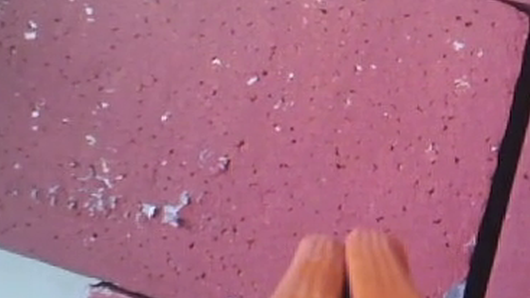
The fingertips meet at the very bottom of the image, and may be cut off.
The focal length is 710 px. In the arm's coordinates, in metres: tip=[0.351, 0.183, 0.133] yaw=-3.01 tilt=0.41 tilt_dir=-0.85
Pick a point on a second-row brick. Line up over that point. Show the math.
Second-row brick: pixel (224, 84)
Where the gripper would land: (420, 195)
Offset right in the picture ≈ -0.065 m
Offset up in the picture ≈ 0.033 m
Picture right, in the arm's axes = (cos(yaw), sin(yaw)) = (cos(-3.01), sin(-3.01)) = (-0.991, -0.131)
Picture up, in the arm's axes = (-sin(yaw), cos(yaw)) = (0.131, -0.991)
Move = offset right × picture right + offset up × picture up = -0.065 × (-0.991, -0.131) + 0.033 × (0.131, -0.991) = (0.069, -0.024) m
Target = tip + move = (0.351, 0.183) + (0.069, -0.024) = (0.420, 0.159) m
Length of the move = √(0.069² + (-0.024)²) = 0.073 m
Lined up before the move (within 0.02 m)? 0.073 ≥ 0.02, so no
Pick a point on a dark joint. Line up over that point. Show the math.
Dark joint: pixel (504, 164)
Where the gripper would land: (420, 195)
Offset right in the picture ≈ 0.025 m
Offset up in the picture ≈ 0.011 m
Picture right, in the arm's axes = (cos(yaw), sin(yaw)) = (cos(-3.01), sin(-3.01)) = (-0.991, -0.131)
Picture up, in the arm's axes = (-sin(yaw), cos(yaw)) = (0.131, -0.991)
Move = offset right × picture right + offset up × picture up = 0.025 × (-0.991, -0.131) + 0.011 × (0.131, -0.991) = (-0.023, -0.014) m
Target = tip + move = (0.351, 0.183) + (-0.023, -0.014) = (0.328, 0.169) m
Length of the move = √((-0.023)² + (-0.014)²) = 0.027 m
Lined up before the move (within 0.02 m)? 0.027 ≥ 0.02, so no
